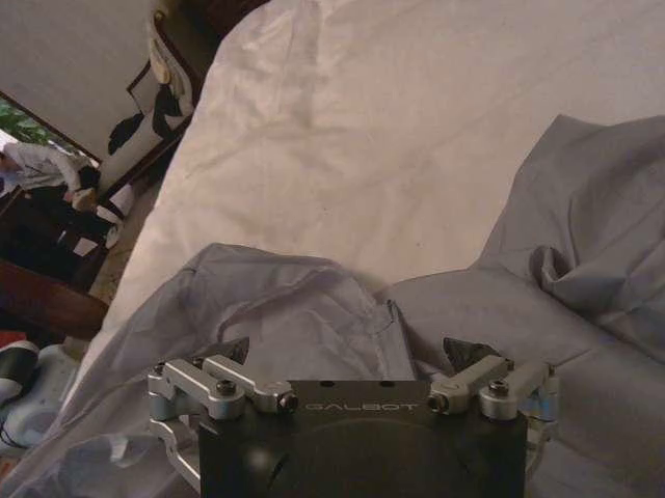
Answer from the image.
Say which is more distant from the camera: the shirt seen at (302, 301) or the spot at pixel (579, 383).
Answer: shirt seen at (302, 301)
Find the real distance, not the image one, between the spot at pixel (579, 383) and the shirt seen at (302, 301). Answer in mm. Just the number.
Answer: 232
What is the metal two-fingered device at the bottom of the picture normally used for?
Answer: It is normally used for grasping and holding objects.
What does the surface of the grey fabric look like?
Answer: Wrinkled and folded, with a slight sheen
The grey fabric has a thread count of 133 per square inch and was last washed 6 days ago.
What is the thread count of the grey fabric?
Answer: The grey fabric has a thread count of 133 per square inch.
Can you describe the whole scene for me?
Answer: A gripper hovers over a wide surface covered in pale cloth, with rumpled grey fabric spread across the near side. On the left, a person in a light top is seated in the background near some dark furniture. A bit of green foliage shows at the far left edge.
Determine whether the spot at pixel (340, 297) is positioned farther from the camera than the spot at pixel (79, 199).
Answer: no
